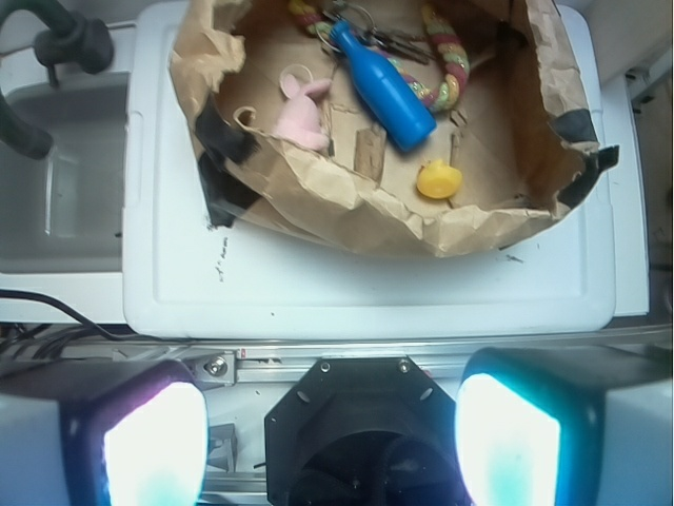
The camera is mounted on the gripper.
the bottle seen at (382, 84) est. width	0.032m
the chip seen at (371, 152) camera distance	0.276m
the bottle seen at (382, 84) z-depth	0.258m
